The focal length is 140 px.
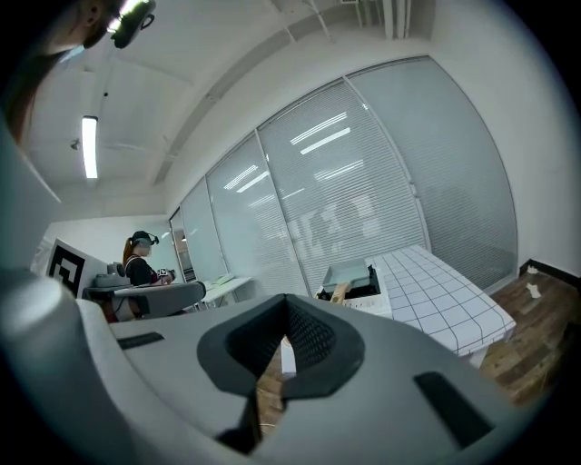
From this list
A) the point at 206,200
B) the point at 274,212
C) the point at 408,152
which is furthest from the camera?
the point at 206,200

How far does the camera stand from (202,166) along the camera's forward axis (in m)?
1.81

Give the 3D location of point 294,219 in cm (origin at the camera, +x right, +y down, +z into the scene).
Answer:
(4.3, -9.2, 123.0)

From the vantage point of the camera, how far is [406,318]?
26.6 centimetres

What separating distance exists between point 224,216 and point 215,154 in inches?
35.75

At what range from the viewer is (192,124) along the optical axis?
1776 mm

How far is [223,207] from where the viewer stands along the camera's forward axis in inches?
64.83

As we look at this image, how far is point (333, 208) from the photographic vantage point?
1.05 m

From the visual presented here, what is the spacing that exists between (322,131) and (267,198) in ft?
2.63

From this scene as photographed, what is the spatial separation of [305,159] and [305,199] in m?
0.35

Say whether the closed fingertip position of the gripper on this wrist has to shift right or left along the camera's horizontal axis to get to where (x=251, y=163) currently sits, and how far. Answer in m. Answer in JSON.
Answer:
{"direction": "left", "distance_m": 0.420}

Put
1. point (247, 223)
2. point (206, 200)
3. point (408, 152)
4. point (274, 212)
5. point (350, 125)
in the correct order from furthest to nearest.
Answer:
point (206, 200) → point (247, 223) → point (274, 212) → point (350, 125) → point (408, 152)

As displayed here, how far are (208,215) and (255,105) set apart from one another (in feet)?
5.19

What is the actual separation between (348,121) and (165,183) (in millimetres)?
3987

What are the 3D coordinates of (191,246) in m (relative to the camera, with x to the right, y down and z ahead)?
(-1.767, 0.305, 2.143)

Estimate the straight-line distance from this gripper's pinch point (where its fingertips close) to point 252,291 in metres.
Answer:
1.67

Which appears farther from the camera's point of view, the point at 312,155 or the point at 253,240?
the point at 253,240

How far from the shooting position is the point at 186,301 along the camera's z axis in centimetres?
12.2

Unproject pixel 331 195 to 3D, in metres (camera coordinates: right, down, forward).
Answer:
(0.334, -0.269, 1.050)

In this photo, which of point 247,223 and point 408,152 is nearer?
point 408,152

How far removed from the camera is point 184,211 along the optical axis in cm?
215.9

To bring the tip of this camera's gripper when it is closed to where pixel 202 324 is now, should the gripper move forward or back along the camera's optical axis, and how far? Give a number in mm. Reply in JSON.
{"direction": "back", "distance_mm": 50}

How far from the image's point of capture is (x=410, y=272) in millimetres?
459

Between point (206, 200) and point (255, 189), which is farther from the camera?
point (206, 200)

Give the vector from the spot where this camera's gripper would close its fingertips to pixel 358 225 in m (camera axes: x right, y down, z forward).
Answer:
(0.524, -0.082, 0.870)

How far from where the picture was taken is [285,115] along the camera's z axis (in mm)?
1151

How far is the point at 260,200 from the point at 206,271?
61.39 inches
